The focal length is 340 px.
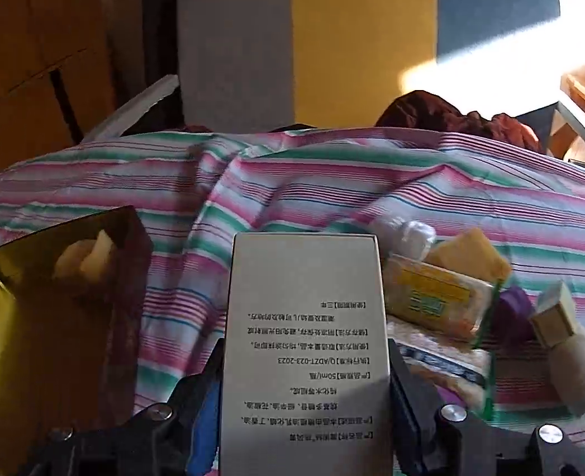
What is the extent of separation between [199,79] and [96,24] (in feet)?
2.234

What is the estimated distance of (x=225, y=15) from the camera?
0.835 meters

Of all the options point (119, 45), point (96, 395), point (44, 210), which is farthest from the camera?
point (119, 45)

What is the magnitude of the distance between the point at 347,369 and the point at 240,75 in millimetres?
987

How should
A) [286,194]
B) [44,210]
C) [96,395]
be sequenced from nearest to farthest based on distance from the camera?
[96,395], [286,194], [44,210]

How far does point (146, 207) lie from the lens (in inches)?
16.57

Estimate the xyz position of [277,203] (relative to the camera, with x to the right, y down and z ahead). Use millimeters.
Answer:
(-17, -40, 395)

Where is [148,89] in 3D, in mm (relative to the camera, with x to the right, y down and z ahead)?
(-434, -451, 904)

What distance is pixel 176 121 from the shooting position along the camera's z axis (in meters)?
1.058

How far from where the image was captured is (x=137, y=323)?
0.906 feet

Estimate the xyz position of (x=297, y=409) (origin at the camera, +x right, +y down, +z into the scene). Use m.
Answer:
(0.001, 0.050, 0.091)

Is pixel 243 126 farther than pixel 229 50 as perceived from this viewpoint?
Yes

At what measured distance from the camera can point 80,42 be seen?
1014mm

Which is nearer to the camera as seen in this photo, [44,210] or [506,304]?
[506,304]

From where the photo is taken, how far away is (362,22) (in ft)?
2.482

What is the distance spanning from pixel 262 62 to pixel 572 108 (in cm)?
88.0

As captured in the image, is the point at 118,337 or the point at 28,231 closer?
the point at 118,337

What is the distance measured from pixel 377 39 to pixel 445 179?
0.593m

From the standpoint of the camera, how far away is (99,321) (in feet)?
0.970

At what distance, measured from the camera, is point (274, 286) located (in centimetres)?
11.3

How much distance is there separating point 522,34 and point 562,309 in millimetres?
857

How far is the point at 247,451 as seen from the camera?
0.276 feet

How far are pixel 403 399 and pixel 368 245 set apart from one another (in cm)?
5.5
